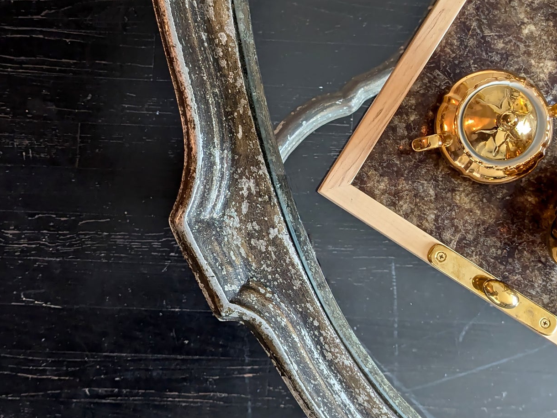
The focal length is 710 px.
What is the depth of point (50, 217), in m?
0.779
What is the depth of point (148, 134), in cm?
76.9
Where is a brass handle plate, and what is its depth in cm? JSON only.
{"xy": [492, 290], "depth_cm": 49.5}
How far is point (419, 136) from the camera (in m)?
0.508
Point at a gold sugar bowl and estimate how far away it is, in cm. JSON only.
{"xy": [495, 125], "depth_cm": 48.5}
